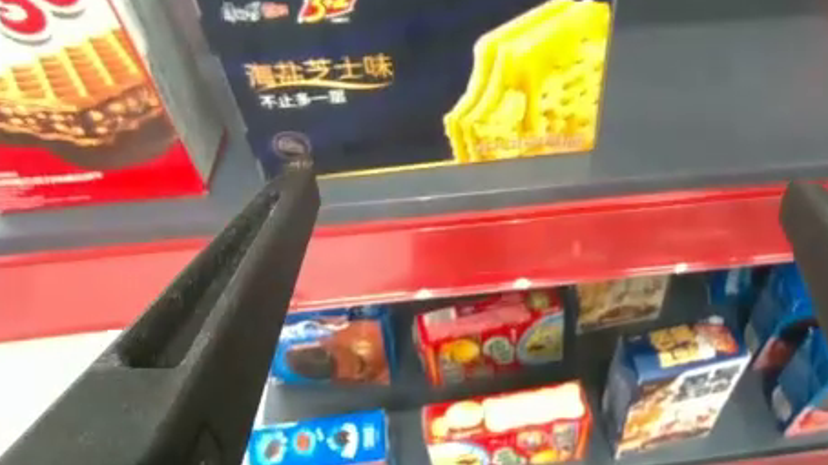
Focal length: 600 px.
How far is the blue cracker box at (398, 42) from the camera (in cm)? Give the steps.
Physical size ≈ 15.1 cm
Edge pixels: (222, 58), (609, 25)
Size in the image = √((609 - 222)² + (58 - 25)²) = 388 px
Distance = focal length × physical size / size in the image = 600 × 15.1 / 388 = 23.4 cm
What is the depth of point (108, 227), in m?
0.253
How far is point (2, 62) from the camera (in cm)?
20.5
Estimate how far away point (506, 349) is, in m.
0.579
